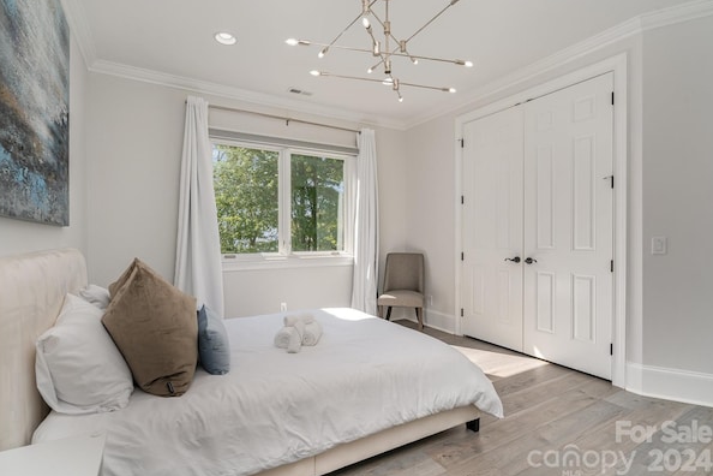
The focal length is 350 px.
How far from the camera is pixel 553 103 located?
3.08m

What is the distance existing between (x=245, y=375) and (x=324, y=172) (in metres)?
3.04

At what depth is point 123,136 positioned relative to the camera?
3.15 metres

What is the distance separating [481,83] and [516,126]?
0.57m

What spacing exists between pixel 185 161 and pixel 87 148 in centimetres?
75

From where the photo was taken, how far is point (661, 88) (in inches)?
97.3

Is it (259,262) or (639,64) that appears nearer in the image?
(639,64)

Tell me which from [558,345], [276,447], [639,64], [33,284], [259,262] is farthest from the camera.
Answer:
[259,262]

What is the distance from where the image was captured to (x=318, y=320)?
8.63 feet

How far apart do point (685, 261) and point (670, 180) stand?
0.56m

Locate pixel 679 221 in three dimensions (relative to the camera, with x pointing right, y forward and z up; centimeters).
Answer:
(221, 243, 11)

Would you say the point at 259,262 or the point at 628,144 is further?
the point at 259,262

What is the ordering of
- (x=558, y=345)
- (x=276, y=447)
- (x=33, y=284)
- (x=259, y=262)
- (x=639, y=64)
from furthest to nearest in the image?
(x=259, y=262) → (x=558, y=345) → (x=639, y=64) → (x=276, y=447) → (x=33, y=284)

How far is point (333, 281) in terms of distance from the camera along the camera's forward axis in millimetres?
4281

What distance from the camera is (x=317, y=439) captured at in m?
1.57

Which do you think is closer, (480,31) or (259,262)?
(480,31)

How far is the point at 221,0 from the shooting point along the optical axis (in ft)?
7.36

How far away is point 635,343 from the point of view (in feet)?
8.52

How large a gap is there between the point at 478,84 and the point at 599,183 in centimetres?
151

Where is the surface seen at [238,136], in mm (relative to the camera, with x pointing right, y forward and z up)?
(-1224, 3648, 1050)

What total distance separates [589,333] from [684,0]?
2.39m

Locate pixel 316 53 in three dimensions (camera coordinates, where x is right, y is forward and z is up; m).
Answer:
(-0.34, 2.93, 1.53)

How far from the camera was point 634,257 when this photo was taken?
2.59 meters
